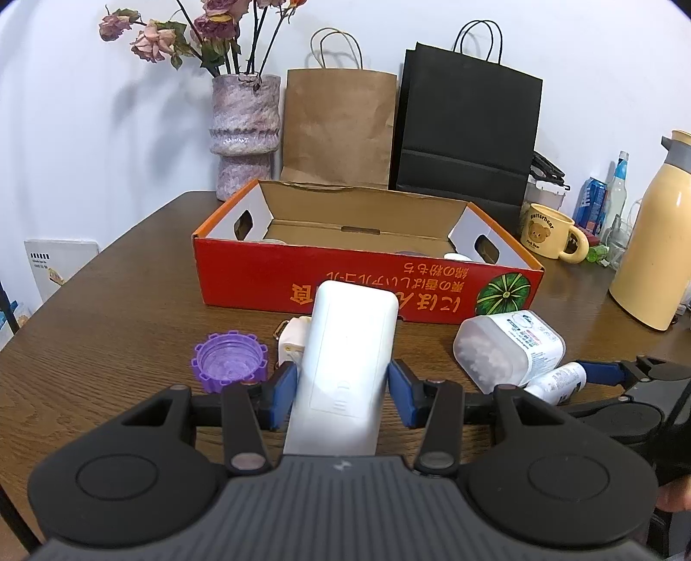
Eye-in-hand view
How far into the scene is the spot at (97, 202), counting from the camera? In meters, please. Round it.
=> Roughly 0.66 metres.
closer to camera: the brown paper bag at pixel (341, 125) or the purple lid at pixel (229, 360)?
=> The purple lid.
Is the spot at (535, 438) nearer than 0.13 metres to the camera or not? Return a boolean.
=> True
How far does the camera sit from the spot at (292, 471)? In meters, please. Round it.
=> Roughly 0.06 metres.
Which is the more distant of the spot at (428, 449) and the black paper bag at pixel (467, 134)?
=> The black paper bag at pixel (467, 134).
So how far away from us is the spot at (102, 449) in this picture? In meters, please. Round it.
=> Roughly 0.05 metres.
